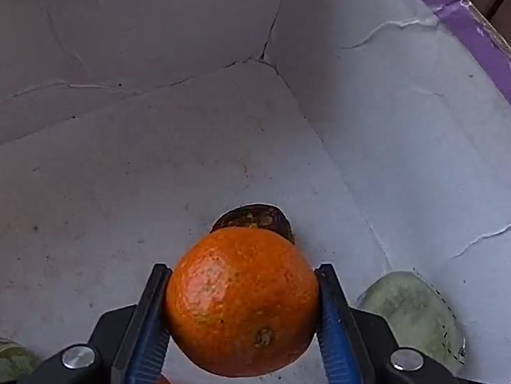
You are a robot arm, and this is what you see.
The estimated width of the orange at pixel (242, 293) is 4 cm.
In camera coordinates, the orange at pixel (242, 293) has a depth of 10 cm.
